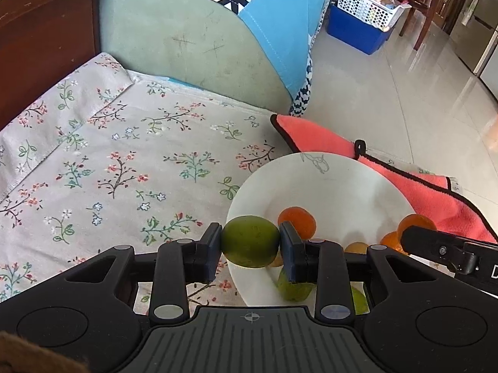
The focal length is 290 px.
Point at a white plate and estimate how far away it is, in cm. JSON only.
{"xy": [353, 204], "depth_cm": 28.1}
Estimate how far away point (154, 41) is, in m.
0.365
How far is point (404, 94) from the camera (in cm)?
128.7
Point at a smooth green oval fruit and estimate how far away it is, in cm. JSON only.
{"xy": [249, 238], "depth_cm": 13.5}
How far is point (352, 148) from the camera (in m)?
0.325
